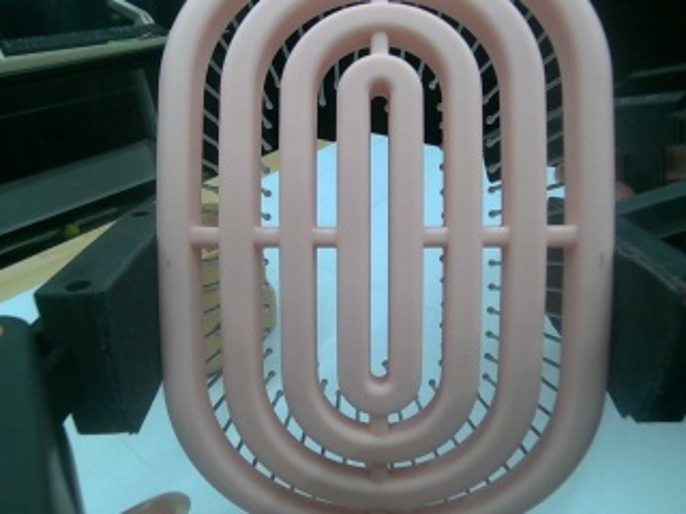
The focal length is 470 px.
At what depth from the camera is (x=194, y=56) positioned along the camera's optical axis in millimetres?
79

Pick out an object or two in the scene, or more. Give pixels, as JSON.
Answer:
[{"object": "hairbrush", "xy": [382, 258]}]

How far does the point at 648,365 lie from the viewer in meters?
0.070

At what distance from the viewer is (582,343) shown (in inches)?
3.06

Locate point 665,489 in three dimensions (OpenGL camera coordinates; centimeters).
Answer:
(14.1, -10.2, -20.1)

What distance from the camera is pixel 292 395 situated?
80 millimetres

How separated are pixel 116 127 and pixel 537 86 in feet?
6.103

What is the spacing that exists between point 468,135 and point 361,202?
0.067 feet

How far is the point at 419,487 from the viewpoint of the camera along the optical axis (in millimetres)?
84

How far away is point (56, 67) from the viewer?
40.69 inches

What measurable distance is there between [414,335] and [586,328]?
29 mm

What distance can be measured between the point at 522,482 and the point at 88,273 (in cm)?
8.0

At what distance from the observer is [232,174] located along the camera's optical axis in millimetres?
78

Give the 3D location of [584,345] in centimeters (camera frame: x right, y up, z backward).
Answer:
(4.0, -1.5, -7.8)

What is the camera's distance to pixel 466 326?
0.078 metres

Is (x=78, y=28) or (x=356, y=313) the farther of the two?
(x=78, y=28)

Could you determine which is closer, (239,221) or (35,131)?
(239,221)

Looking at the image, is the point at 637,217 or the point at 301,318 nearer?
the point at 301,318
